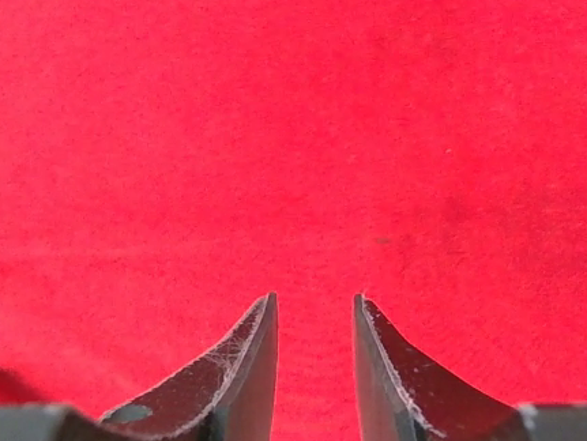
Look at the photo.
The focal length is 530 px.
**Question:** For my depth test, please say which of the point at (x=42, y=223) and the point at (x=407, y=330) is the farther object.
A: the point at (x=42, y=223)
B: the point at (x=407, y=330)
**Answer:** A

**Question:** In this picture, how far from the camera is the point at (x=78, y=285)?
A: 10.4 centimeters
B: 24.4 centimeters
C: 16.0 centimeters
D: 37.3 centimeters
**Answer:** B

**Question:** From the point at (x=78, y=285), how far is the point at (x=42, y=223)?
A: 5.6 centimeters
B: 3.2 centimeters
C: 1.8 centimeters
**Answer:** B

